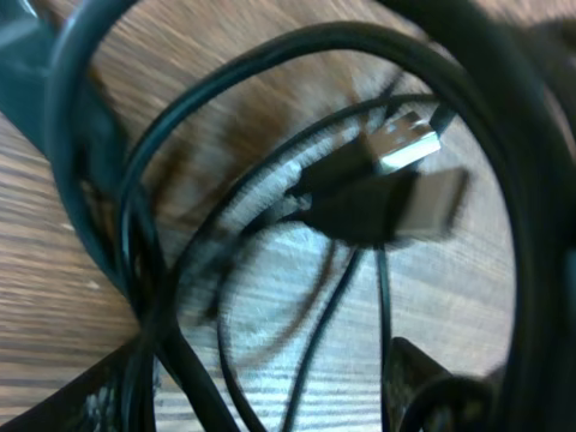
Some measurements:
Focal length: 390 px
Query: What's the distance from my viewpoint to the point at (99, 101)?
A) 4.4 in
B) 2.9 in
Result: B)
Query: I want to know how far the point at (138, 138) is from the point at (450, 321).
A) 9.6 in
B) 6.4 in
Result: B)
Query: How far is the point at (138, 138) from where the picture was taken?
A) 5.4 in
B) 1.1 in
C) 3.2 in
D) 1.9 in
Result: C)
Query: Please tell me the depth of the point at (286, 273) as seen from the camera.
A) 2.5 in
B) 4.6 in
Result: B)
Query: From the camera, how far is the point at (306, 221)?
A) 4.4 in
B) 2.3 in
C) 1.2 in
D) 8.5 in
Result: A)
